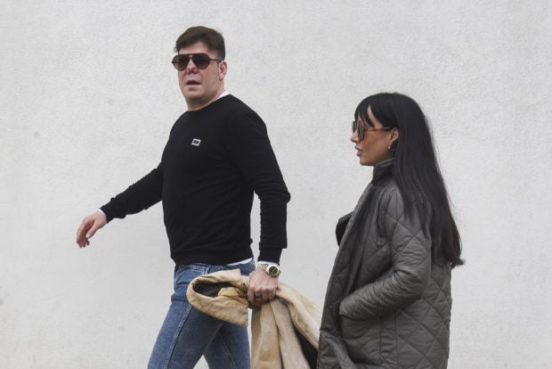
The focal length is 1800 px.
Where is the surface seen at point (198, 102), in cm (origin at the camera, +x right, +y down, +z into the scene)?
(-30, -31, 689)

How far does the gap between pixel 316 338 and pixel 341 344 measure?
47 cm

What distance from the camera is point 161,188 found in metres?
7.62

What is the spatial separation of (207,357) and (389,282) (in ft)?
6.00

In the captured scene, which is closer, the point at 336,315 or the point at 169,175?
the point at 336,315

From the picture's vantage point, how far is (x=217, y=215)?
6605 millimetres

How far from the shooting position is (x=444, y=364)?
18.7ft

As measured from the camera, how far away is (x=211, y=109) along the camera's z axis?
6.79 metres

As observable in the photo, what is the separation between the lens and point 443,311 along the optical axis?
5617 millimetres

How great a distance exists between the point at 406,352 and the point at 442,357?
0.18 metres

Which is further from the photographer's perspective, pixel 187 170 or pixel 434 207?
pixel 187 170

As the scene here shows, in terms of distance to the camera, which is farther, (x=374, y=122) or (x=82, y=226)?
(x=82, y=226)

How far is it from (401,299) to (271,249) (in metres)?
1.05

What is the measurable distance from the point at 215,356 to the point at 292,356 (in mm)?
905

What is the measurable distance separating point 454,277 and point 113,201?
2620mm

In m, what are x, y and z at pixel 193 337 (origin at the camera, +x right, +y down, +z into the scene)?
(-0.30, 0.55, 6.55)

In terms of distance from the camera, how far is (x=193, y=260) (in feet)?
21.6

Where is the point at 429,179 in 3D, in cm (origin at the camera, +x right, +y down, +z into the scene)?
(48, -2, 559)

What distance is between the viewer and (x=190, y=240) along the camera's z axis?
6.62 m

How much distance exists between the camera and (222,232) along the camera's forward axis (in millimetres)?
6609

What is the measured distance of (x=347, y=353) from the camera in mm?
5695
